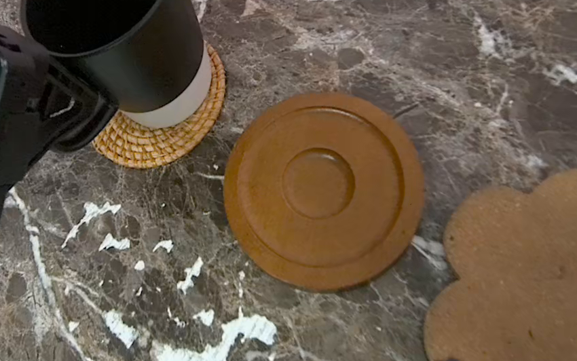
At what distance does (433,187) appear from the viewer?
269 millimetres

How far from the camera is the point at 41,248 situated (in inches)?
11.27

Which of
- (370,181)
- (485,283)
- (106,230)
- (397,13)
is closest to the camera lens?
(485,283)

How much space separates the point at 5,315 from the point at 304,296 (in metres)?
0.19

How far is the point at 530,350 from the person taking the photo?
0.767 ft

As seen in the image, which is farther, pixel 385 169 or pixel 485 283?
pixel 385 169

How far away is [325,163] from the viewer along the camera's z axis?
0.900 ft

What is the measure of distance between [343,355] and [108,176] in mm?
177

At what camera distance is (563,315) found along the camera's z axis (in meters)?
0.24

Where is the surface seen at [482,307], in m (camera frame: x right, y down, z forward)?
(0.086, 0.053, 0.241)

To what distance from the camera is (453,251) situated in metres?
0.25

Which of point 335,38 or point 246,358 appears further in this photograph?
point 335,38

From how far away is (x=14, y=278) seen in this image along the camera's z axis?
28.2 centimetres

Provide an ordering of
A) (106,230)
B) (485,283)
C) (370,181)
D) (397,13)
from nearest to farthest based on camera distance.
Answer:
(485,283) < (370,181) < (106,230) < (397,13)

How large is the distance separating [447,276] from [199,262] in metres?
0.13

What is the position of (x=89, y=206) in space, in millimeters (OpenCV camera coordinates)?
(-134, 17, 292)

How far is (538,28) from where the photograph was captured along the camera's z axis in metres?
0.29

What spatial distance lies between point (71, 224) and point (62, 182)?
3.2cm

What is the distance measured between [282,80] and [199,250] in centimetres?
11.7

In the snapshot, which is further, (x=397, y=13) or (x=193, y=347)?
(x=397, y=13)

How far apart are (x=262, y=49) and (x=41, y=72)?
0.18m

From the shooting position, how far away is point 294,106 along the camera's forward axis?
28.5 centimetres

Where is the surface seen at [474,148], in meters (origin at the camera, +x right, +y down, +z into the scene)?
(0.098, -0.018, 0.274)
